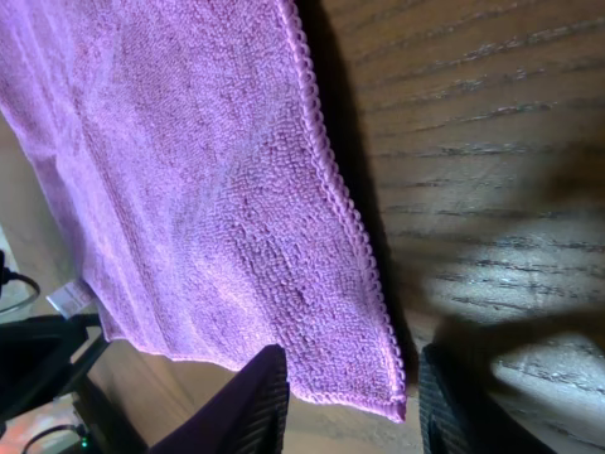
Aiming the tool tip at the cloth at column 155, row 92 without moving forward requires 7 cm to the left and 5 cm up.
The axial distance from the jaws to the cloth at column 155, row 92 is 8 cm.
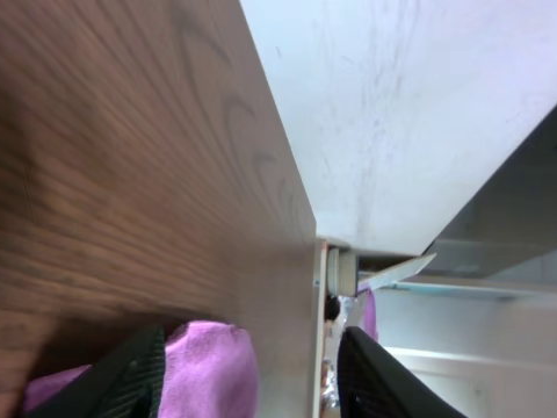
Aiming the tool tip at the cloth at column 211, row 377 without moving forward requires 3 cm to the left and 15 cm down.
The axial distance from the jaws to the cloth at column 211, row 377 is 11 cm.
